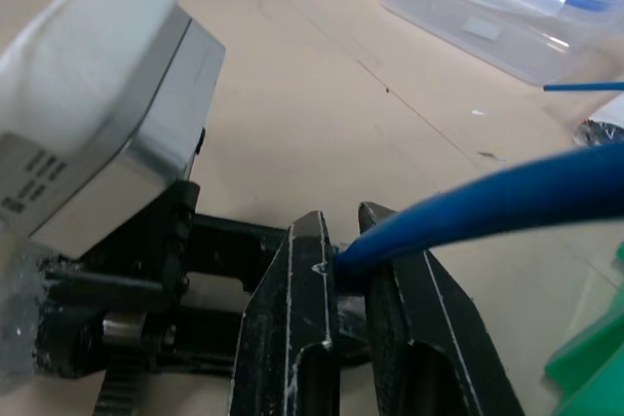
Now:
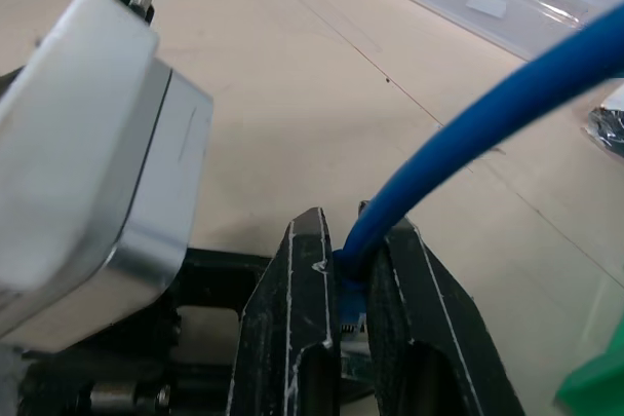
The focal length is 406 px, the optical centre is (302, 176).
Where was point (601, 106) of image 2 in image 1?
[590, 119]
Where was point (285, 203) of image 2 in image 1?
[286, 191]
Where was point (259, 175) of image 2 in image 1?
[262, 165]
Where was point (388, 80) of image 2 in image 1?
[388, 90]
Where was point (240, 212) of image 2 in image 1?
[243, 196]
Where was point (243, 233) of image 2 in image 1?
[245, 215]
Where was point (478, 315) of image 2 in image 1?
on the gripper
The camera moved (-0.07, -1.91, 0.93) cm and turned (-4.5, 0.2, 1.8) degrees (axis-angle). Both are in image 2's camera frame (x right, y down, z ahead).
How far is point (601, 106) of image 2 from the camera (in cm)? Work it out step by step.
Same point in image 1: (590, 119)
Lens distortion: small
Corrected for the turn = (590, 119) rotated by (4.5, -0.2, -1.8) degrees = (590, 77)
Disparity in y = 77 - 106 = -29 px
Pixels from centre = 77 - 176 = -99 px
Depth = (focal length * move down - pixels from centre * move ahead) / disparity = (406 * (-1.91) - (-99) * 0.93) / (-29) = (-775.46 - (-92.07)) / (-29) = -683.39 / (-29) = 23.6 cm
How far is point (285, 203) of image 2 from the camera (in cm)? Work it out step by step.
Same point in image 1: (286, 191)
Lens distortion: small
Corrected for the turn = (286, 191) rotated by (4.5, -0.2, -1.8) degrees = (285, 160)
Disparity in y = 160 - 203 = -43 px
Pixels from centre = 160 - 176 = -16 px
Depth = (focal length * move down - pixels from centre * move ahead) / disparity = (406 * (-1.91) - (-16) * 0.93) / (-43) = (-775.46 - (-14.88)) / (-43) = -760.58 / (-43) = 17.7 cm
